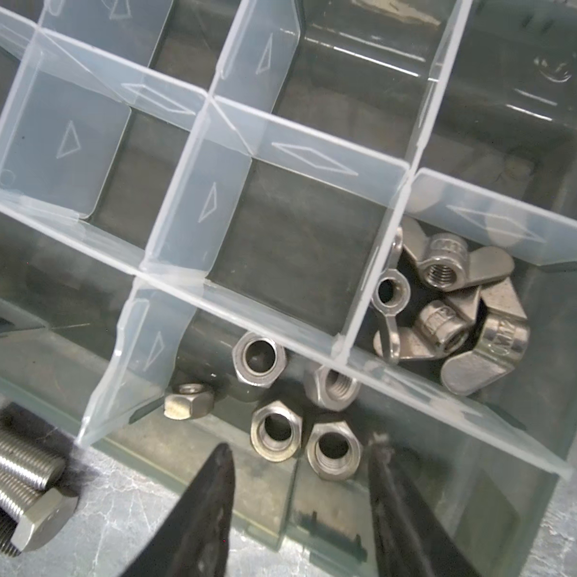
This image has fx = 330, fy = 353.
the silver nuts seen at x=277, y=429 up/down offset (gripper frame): down 42 mm
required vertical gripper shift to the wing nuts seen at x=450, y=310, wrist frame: up 15 mm
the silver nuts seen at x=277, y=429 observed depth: 157 mm
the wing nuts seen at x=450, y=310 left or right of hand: right
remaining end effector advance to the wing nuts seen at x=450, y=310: 57 mm
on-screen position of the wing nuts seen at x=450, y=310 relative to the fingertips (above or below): above
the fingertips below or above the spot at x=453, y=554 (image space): above
